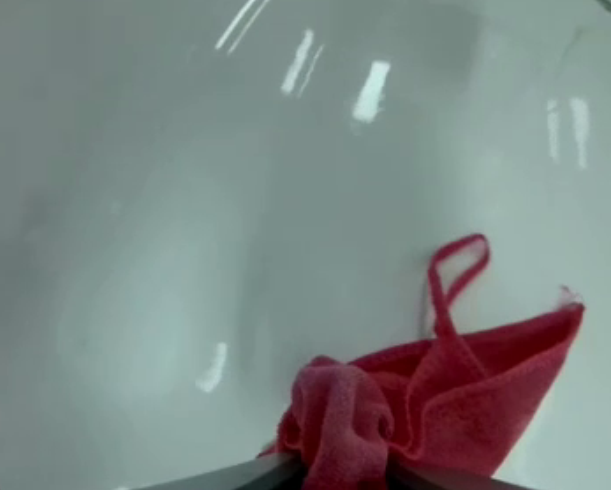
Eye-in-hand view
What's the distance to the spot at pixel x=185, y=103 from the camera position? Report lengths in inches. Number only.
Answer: 6.2
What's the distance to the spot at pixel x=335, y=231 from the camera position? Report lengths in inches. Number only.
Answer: 5.3
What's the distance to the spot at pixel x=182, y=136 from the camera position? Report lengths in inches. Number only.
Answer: 6.0
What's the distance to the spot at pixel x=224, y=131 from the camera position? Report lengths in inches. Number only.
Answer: 5.9
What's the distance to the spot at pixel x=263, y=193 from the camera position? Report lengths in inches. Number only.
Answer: 5.6
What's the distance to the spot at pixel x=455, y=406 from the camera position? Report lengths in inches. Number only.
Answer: 3.8
